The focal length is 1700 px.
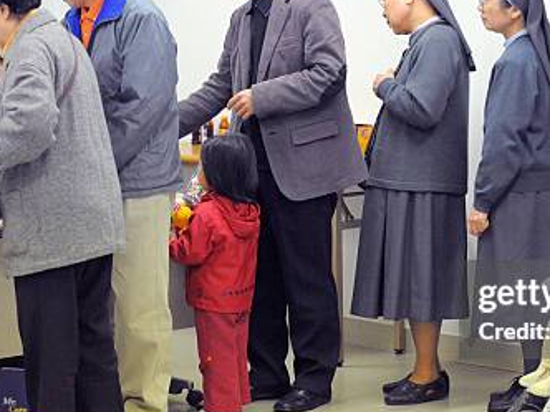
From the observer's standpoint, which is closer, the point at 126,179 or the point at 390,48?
the point at 126,179

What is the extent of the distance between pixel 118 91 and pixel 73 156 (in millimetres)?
423

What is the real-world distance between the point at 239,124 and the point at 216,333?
0.75 metres

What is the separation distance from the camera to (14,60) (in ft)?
15.7

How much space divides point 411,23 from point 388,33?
1016mm

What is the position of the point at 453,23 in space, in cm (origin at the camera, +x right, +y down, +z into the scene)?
(61, -63, 585)

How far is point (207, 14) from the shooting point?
24.9 ft

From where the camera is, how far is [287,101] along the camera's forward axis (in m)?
5.67

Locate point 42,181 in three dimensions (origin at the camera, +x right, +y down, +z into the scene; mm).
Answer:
(-654, -70, 4839)

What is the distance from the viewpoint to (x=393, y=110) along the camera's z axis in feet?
19.1

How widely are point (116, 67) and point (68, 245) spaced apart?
65cm

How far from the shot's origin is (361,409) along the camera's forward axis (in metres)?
5.90

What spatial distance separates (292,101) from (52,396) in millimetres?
1341

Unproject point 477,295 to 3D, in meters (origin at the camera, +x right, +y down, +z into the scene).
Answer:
(0.72, 0.32, 6.07)

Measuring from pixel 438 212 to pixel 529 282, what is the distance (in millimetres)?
396

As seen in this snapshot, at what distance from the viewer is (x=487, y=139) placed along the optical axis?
5730mm

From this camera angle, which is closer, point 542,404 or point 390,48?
point 542,404

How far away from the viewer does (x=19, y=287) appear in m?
4.94

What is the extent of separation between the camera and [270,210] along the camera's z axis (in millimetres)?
5861

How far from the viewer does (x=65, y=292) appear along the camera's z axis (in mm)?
4913
